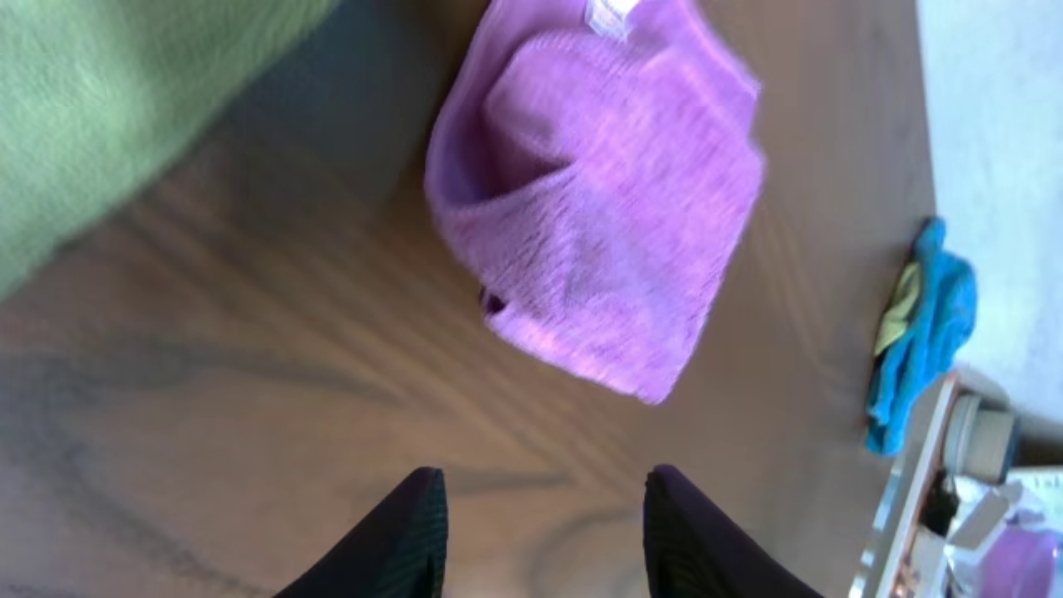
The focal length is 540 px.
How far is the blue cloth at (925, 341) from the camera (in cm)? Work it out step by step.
Real size ≈ 24.7 cm
Edges: (889, 453), (954, 256)
Size in pixels = √((954 − 889)² + (453 − 256)²) = 207 px
Distance = focal length × real size / size in pixels = 540 × 24.7 / 207 = 64.4 cm
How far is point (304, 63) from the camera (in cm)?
14.6
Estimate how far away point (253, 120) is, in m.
0.140
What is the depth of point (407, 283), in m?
0.182
